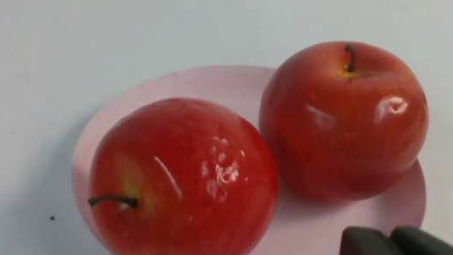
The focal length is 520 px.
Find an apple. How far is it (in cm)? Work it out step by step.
Position in the image: (344, 114)
Edge pixels: (312, 46), (378, 192)
Apparent span = √((378 - 312)² + (192 - 46)²) = 160 px
Actual span ≈ 7.9 cm
Depth = focal length × actual span / apparent span = 520 × 7.9 / 160 = 25.7 cm
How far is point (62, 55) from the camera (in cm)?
39.3
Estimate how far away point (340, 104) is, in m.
0.235
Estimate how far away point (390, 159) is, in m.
0.238
